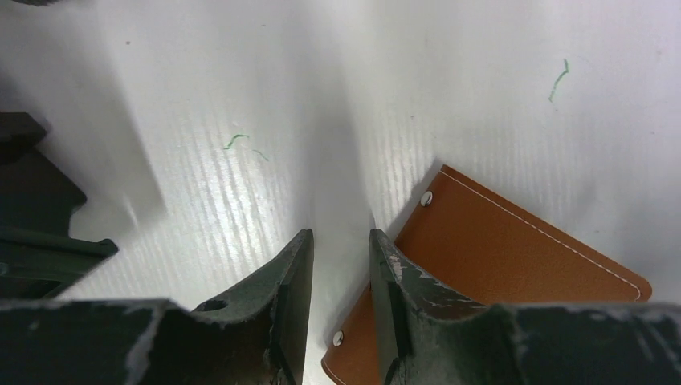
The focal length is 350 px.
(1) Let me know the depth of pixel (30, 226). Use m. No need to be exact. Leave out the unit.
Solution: 0.11
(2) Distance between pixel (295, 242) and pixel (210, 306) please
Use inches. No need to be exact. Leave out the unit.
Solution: 2
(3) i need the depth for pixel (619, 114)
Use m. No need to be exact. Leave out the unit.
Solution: 0.15
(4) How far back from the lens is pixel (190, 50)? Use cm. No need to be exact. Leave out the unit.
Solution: 13
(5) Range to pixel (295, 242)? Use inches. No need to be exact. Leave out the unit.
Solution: 5
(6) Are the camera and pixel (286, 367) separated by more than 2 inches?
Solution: Yes.
